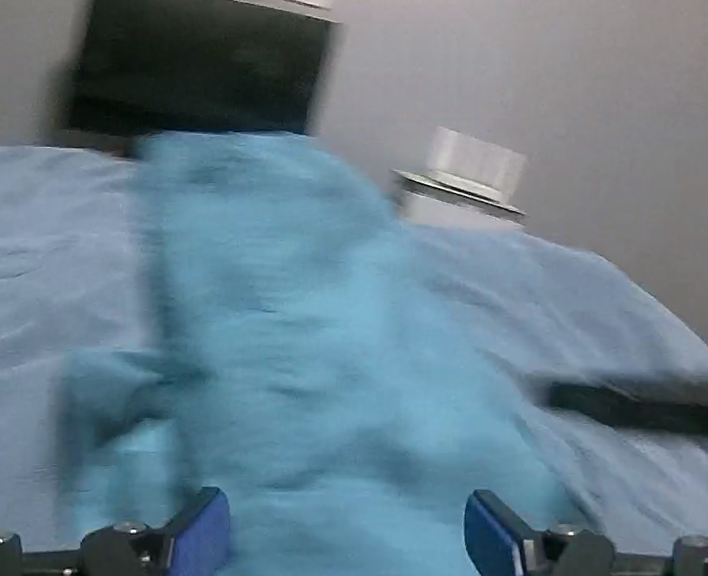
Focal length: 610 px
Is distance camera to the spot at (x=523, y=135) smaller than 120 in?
Yes
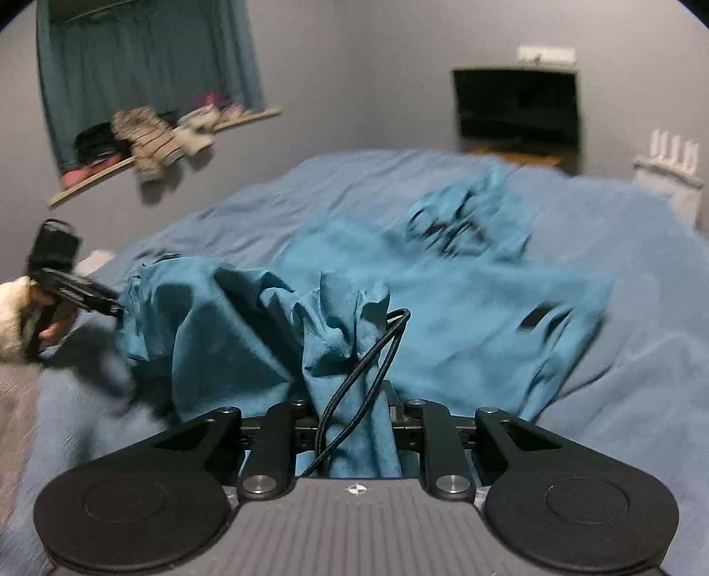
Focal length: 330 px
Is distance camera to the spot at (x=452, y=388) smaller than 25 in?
Yes
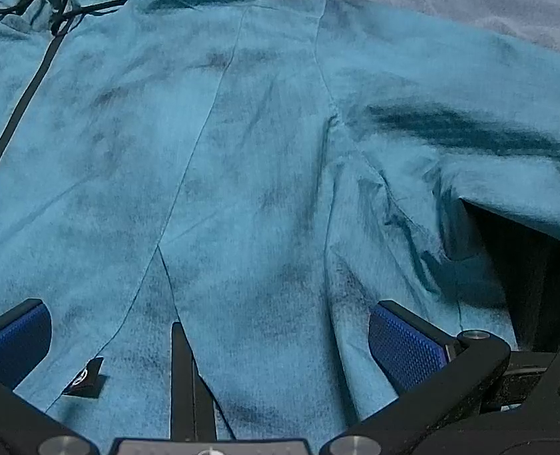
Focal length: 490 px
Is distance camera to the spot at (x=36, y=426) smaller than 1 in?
No
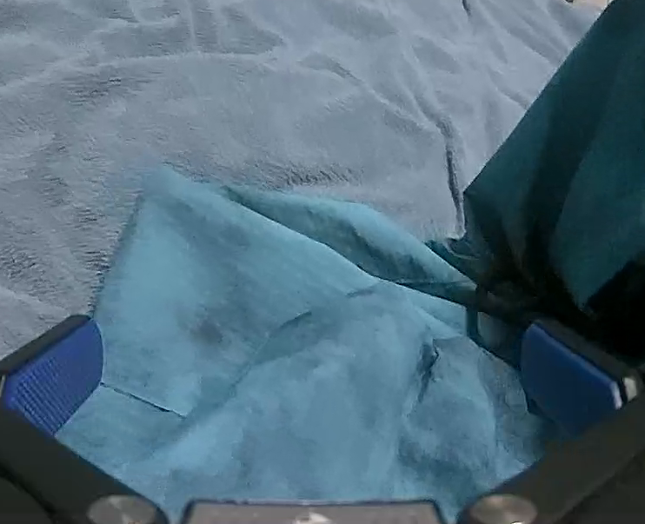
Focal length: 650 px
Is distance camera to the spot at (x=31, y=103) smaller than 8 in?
No
